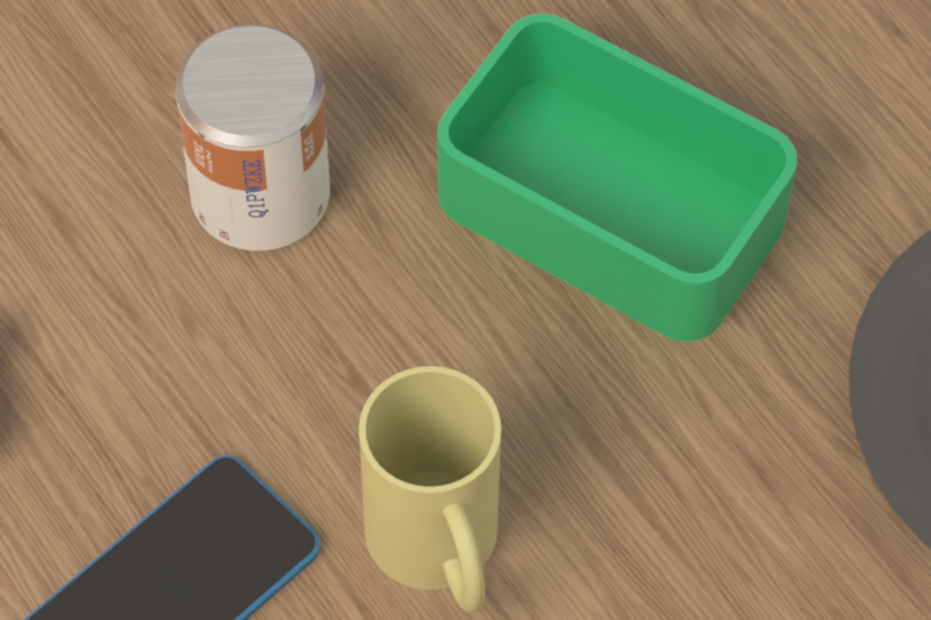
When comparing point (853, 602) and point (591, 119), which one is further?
point (591, 119)

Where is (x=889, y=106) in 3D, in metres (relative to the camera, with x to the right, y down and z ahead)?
(0.230, -0.111, 1.608)

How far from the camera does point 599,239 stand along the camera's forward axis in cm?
149.6

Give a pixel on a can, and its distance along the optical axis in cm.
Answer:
[254, 137], 146.5 cm

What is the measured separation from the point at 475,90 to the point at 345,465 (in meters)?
0.208

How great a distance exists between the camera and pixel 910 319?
1.527 meters

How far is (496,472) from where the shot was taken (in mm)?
1400

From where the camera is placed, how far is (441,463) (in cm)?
148.4

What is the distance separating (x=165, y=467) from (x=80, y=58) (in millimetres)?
256

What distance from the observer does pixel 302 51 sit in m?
1.490

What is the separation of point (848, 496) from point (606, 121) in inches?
9.90

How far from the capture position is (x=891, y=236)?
1567mm

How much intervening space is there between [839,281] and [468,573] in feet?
0.967

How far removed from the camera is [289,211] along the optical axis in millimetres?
1529

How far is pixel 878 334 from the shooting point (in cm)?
151.8

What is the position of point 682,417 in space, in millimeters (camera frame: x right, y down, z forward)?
(111, 55, 1513)
